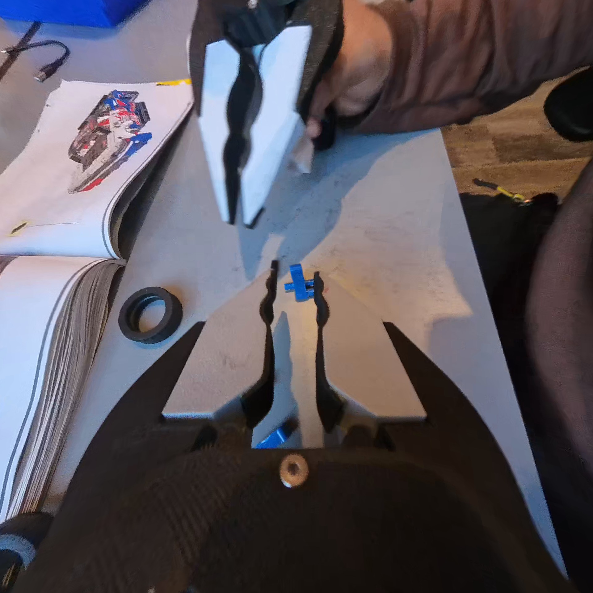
1. 19in — is the brown sleeve near column 481, row 57 closer than that to the camera? Yes or no?
yes
2. How much farther than the surface at column 260, row 429 is the surface at column 496, row 148 from the camera in inches? No need to be exact. Digits only.
36
3. Check which of the surface at column 44, row 254 and the surface at column 569, row 440 is farther from the camera.
surface at column 44, row 254
4. Which is farther from the spot the photo was taken from, the surface at column 228, row 124 or the surface at column 61, row 72?
surface at column 61, row 72
5. Estimate the distance between the camera and the surface at column 342, row 403. Use inches. No need to be exact. Digits only.
3
6. Quick check: how far is the surface at column 61, row 72 from the brown sleeve near column 481, row 57 in inches? No need to be exact. Digits only.
21
7. Not the pixel distance, the real one: how far is the surface at column 569, row 440 from the surface at column 260, row 429 in inches? No need to be exact. Digits only.
7
